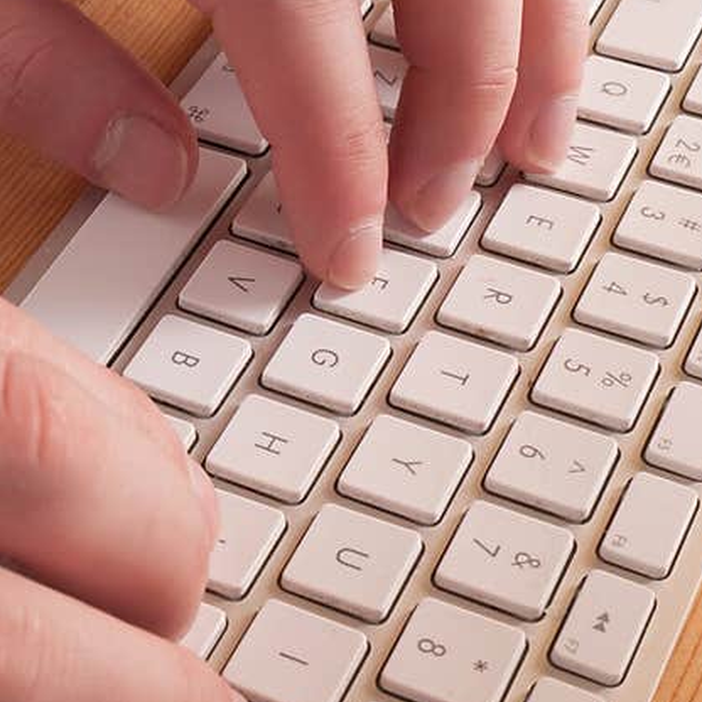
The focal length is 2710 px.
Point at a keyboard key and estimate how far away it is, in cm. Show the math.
Pixel: (127, 260)
Opposite edges: (49, 329), (238, 159)
Size in the image = √((238 - 49)² + (329 - 159)²) = 254 px
True size ≈ 4.0 cm
Distance from the camera = focal length × true size / size in the image = 2710 × 4.0 / 254 = 42.7 cm
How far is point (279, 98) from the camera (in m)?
0.43
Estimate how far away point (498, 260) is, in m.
0.42
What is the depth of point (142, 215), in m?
0.43
